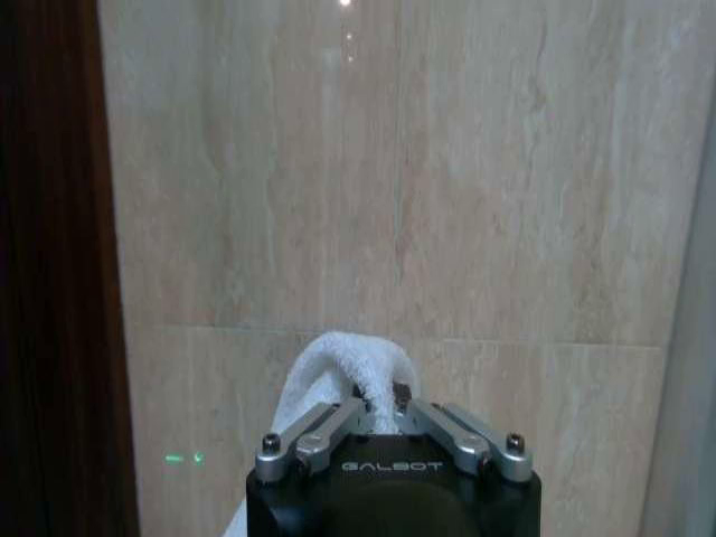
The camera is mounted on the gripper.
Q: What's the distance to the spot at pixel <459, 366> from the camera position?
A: About 385 mm.
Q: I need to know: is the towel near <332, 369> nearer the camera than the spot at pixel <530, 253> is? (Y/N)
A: Y.
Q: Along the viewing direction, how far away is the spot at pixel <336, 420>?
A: About 166 mm.
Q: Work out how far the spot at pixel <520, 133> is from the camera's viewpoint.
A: About 351 mm.
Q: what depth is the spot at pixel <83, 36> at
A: About 345 mm.
